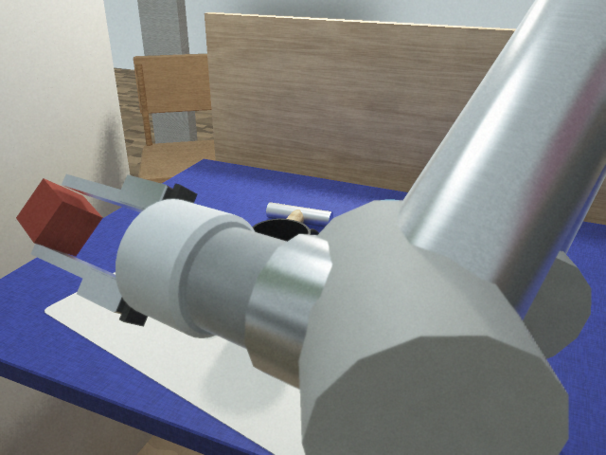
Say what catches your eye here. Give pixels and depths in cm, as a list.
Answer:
- cube (59, 218): 42.2 cm

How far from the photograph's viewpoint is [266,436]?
538mm

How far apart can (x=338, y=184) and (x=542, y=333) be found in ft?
2.24

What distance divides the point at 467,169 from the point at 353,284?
0.08 meters

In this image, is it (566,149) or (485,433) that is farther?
(566,149)

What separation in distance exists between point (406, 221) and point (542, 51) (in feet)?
0.39

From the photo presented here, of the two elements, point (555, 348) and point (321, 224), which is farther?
point (321, 224)

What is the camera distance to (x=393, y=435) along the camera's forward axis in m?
0.22

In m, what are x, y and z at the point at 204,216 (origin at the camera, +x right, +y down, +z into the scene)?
(-0.058, -0.006, 0.331)

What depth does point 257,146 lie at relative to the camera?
1224mm

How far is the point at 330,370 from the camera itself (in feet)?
0.70

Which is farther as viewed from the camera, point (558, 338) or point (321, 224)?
point (321, 224)

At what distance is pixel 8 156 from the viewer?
3.358 ft

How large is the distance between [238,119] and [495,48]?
0.54m

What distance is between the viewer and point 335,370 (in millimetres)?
210

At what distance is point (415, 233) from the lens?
0.850ft

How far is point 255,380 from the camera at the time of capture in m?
0.61

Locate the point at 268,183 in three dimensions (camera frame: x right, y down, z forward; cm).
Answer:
(-6.7, -8.6, 109.4)
